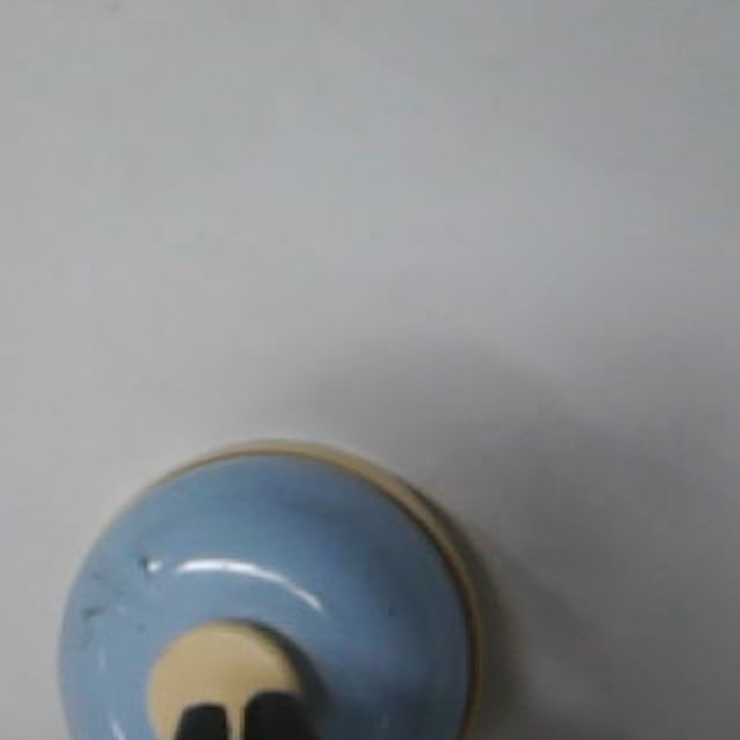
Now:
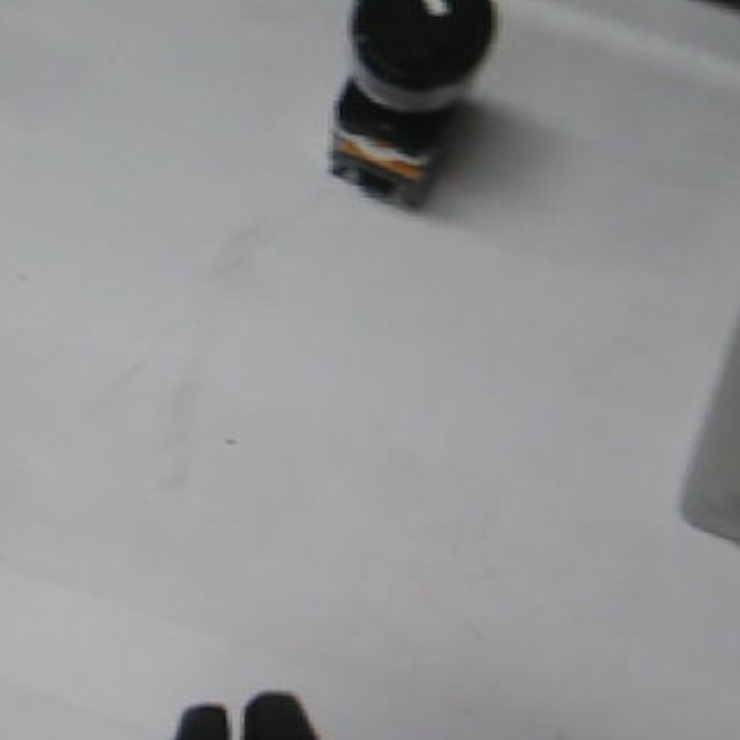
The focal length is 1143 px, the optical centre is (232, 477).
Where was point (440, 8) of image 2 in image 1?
out of view
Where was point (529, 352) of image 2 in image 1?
out of view
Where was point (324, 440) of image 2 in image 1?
out of view
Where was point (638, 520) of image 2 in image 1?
out of view
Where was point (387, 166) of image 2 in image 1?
out of view
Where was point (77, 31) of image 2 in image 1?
out of view
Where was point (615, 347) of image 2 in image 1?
out of view
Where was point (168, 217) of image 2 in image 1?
out of view
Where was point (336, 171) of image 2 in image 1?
out of view
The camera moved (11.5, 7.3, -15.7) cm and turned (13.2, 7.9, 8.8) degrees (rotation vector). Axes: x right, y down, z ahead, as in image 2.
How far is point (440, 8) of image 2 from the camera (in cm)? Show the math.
Same point in image 1: out of view, so can't triangulate
Estimated depth ≈ 27.7 cm
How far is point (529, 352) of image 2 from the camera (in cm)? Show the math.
Same point in image 1: out of view, so can't triangulate
Estimated depth ≈ 33.0 cm
